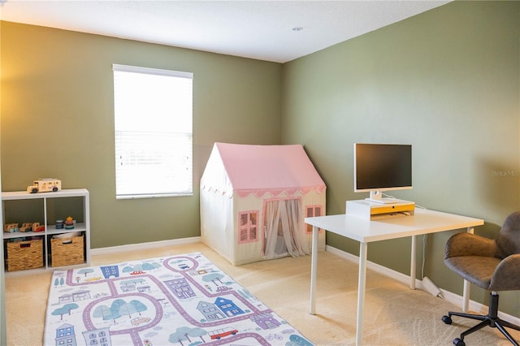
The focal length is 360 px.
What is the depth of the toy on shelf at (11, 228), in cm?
360.2
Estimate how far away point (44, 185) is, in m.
3.646
